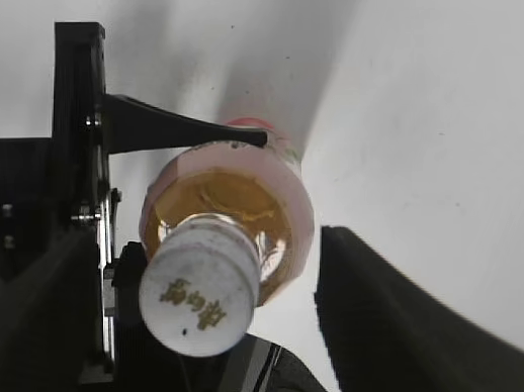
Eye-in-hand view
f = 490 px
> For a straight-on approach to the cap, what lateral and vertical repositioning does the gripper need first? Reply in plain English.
The alignment correction needed for the cap in the gripper's own frame is 2 mm to the left and 2 mm down.
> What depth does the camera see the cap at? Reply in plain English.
The cap sits 117 mm from the camera.
